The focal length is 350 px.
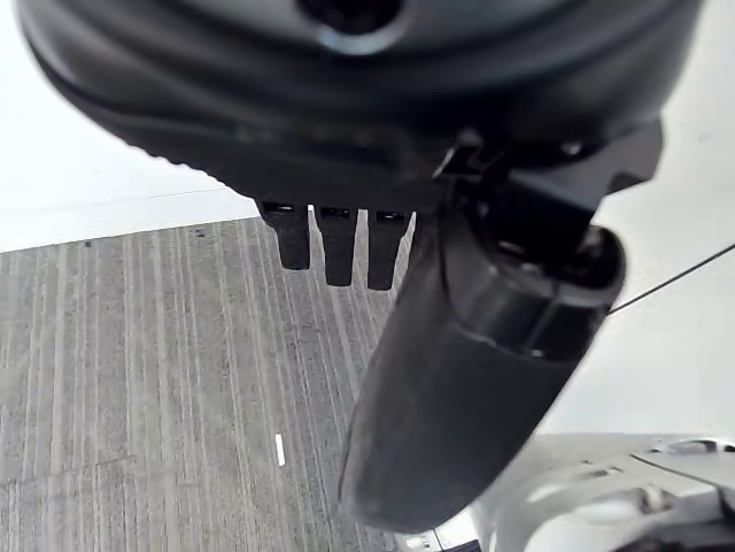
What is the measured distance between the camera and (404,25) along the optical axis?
43mm

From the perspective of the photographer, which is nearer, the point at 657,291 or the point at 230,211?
the point at 657,291

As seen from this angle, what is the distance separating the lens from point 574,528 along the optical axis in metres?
0.081

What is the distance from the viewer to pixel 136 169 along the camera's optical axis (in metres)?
0.595

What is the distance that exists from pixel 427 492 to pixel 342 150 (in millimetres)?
76

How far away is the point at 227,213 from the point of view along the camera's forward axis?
745 millimetres

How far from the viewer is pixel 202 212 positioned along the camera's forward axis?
0.723m

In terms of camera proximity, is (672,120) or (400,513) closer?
(400,513)

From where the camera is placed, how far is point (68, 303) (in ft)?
2.146

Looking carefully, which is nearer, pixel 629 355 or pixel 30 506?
pixel 629 355

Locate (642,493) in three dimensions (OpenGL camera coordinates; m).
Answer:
(0.061, -0.048, -0.082)

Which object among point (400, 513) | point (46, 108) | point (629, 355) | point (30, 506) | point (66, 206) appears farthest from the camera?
point (66, 206)

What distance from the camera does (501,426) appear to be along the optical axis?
0.217 ft

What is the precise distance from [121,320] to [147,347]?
3.05 inches

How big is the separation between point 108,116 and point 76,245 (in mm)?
862

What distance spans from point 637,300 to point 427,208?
36.5cm

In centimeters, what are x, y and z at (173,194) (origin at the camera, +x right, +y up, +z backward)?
(-39.8, 17.8, -66.5)

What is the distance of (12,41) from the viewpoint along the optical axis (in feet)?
1.271

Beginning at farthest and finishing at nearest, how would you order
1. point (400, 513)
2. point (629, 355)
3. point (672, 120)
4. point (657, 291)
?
point (629, 355)
point (657, 291)
point (672, 120)
point (400, 513)

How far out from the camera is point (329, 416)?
0.631 m

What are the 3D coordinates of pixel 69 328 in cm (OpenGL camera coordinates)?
(-57.4, -7.3, -63.8)

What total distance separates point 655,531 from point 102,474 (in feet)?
2.449

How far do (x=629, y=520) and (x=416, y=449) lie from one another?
0.053 meters
